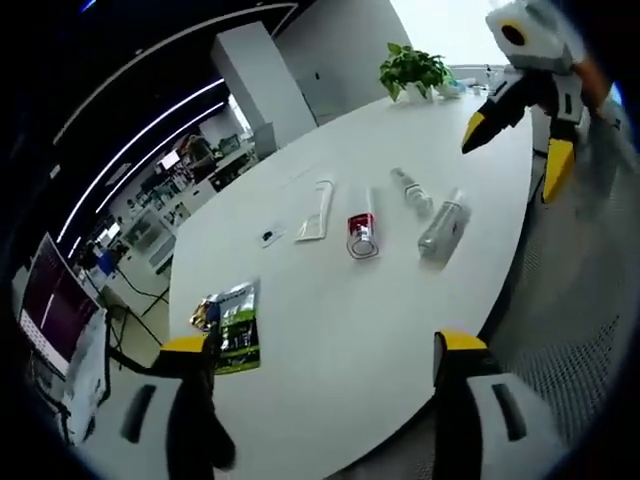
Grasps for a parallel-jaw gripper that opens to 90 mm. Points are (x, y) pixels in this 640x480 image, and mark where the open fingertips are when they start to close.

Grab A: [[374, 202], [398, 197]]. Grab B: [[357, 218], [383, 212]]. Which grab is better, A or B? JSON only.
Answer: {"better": "B", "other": "finger_hits_object"}

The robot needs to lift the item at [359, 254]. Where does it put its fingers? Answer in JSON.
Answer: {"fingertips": [[340, 236], [388, 219]]}

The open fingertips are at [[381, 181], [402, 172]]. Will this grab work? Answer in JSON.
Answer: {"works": false, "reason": "slips"}

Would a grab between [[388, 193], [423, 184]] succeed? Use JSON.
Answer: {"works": true}

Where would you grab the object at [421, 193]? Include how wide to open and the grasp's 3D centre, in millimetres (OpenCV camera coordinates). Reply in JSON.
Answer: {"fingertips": [[392, 197], [419, 183]], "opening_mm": 59, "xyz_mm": [143, -87, 337]}

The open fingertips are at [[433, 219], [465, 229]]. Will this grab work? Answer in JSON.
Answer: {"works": true}

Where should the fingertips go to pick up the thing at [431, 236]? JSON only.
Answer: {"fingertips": [[427, 219], [469, 231]]}

